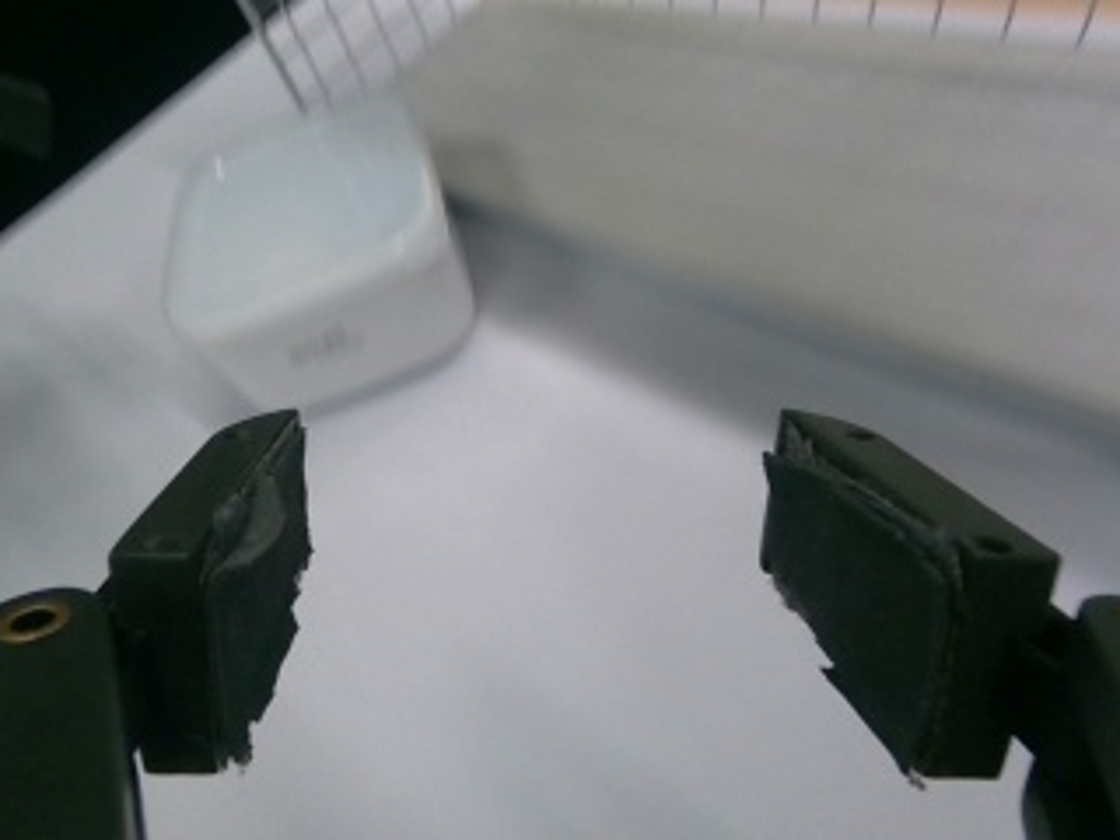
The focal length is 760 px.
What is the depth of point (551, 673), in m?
0.226
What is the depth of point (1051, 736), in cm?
6.4
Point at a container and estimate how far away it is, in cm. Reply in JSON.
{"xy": [316, 278], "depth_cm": 26.3}
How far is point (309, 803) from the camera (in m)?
0.226
